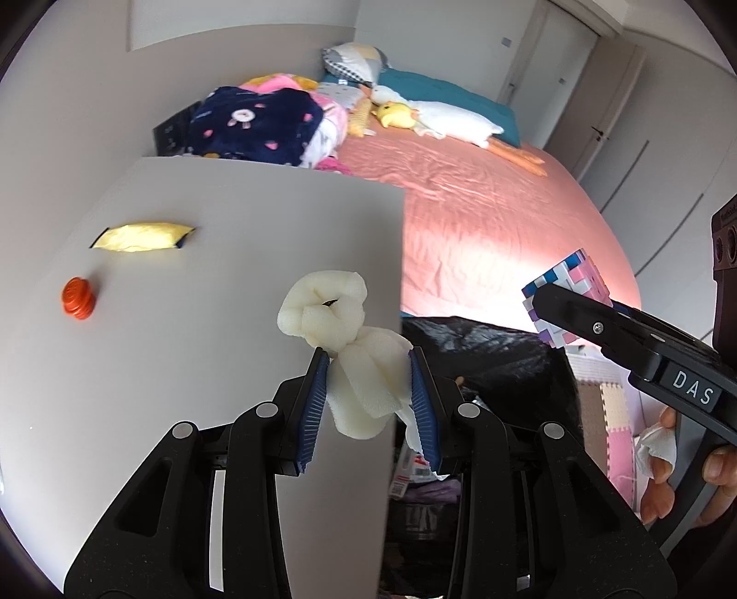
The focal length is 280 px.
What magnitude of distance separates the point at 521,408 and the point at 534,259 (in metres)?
0.630

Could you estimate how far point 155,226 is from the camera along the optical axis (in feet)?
0.777

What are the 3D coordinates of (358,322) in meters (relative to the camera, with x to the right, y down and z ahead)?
(-0.005, 0.012, 0.117)

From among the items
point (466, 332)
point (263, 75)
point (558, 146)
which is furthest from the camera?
point (558, 146)

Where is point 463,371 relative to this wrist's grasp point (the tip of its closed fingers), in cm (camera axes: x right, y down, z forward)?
(16.2, 9.9, 32.8)

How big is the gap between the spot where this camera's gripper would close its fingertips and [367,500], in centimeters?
12.4

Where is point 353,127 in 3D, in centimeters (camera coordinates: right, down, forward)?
(-7.1, -72.5, 108.9)

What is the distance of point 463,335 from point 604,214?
2.509 m

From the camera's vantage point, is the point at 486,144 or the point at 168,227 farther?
the point at 486,144

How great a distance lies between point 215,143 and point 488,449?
0.605 metres

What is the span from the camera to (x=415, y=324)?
0.374 m

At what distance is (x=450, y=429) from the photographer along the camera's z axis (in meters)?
0.071

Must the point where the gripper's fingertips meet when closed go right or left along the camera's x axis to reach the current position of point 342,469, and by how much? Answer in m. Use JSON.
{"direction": "left", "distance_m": 0.020}

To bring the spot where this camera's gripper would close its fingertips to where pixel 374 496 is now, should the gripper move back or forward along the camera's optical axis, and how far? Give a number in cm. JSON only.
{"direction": "forward", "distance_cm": 4.1}

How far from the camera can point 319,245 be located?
0.302m

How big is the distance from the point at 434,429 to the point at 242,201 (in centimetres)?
34.4

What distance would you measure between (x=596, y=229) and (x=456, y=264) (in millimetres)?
1049

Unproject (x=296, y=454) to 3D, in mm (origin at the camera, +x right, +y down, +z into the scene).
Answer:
(-19, 42, 63)

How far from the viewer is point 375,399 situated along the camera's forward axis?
102mm

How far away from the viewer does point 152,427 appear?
15.7 centimetres

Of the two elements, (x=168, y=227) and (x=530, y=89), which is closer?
(x=168, y=227)

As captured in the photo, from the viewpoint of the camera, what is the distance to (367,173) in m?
0.920

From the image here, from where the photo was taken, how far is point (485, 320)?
1063 millimetres

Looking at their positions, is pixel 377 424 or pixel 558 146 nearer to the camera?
pixel 377 424

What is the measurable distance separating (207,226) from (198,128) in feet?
1.109

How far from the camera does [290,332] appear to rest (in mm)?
118

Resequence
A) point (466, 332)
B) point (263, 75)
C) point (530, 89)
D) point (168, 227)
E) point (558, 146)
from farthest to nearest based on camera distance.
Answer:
1. point (530, 89)
2. point (558, 146)
3. point (263, 75)
4. point (466, 332)
5. point (168, 227)
